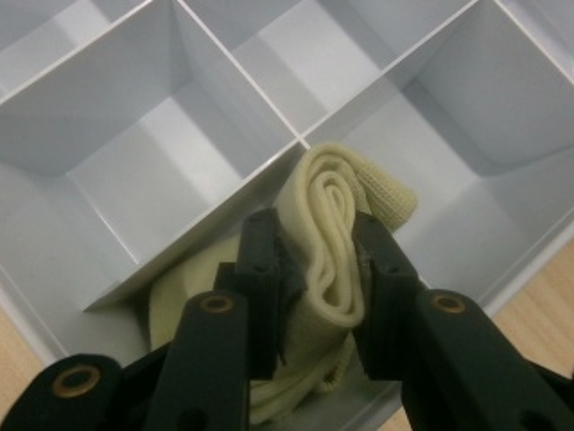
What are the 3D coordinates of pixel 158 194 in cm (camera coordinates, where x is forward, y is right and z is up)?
(16.0, -5.3, 0.9)

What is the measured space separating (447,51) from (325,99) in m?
0.050

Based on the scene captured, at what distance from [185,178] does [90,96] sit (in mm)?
48

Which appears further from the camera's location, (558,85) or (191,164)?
(191,164)

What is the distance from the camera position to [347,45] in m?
0.175

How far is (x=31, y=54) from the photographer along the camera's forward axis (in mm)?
163

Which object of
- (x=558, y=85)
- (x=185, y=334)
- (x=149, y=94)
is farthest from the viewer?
(x=149, y=94)

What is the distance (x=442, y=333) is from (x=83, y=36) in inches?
7.19

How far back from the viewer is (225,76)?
12.7 centimetres

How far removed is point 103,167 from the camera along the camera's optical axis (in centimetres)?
15.9

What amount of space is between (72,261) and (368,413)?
0.310 ft

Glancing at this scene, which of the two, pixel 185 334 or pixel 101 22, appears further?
pixel 101 22

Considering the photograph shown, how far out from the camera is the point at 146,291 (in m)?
0.127

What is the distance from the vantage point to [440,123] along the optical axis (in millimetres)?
173

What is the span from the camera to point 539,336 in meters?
0.173

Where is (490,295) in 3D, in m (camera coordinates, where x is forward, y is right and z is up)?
(0.091, 0.047, -0.018)

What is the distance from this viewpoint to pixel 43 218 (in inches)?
4.72

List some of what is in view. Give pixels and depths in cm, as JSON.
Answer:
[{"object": "sock", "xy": [332, 243], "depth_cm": 8.9}, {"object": "tray", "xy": [0, 207], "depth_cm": 10.0}]
